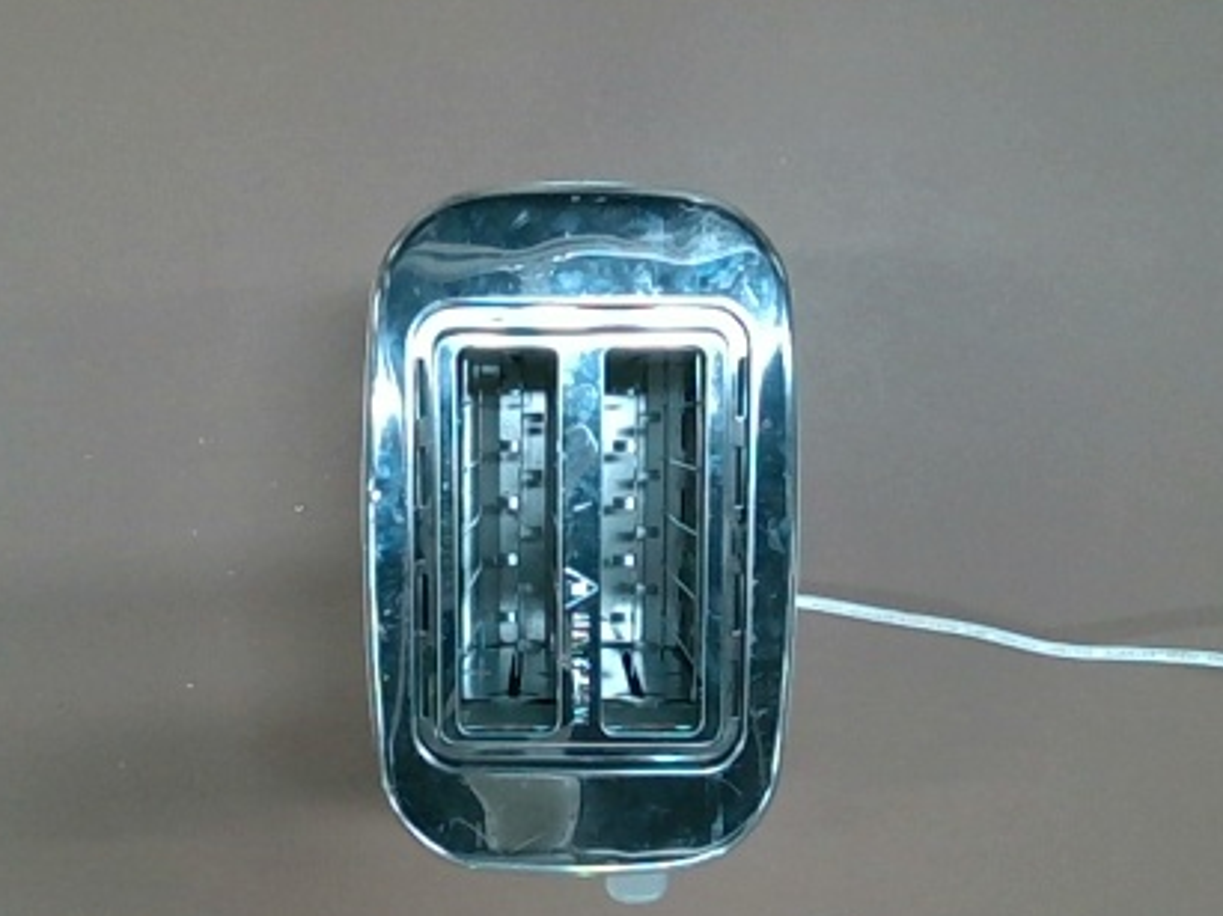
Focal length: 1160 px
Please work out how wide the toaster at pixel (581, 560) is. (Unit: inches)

My estimate is 6.0 inches.

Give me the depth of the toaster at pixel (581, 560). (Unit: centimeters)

The camera is 41.0 centimeters from the toaster at pixel (581, 560).

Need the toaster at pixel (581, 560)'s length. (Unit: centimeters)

24.5 centimeters, roughly.

